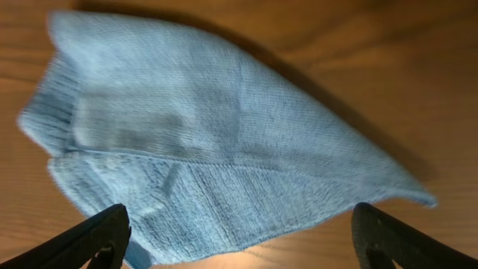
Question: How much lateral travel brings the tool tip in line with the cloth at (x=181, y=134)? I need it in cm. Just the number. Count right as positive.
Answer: -4.1

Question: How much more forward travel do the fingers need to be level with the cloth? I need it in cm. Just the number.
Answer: 8.9

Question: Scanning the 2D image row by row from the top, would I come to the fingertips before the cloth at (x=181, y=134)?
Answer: no

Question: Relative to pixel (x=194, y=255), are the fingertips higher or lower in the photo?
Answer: higher

